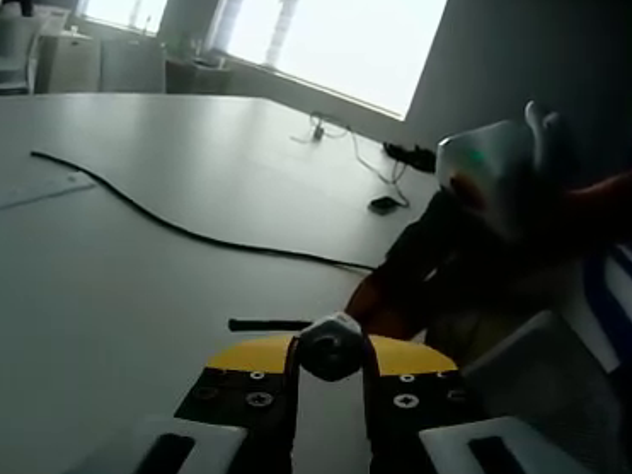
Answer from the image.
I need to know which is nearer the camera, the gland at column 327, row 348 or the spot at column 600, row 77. the gland at column 327, row 348
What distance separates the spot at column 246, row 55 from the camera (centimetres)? 271.8 cm
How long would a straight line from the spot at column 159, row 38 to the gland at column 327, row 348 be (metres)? 3.754 m
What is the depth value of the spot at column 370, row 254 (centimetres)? 66.6 cm
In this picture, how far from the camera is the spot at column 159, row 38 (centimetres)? 292.2 cm
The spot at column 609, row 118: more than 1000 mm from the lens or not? yep
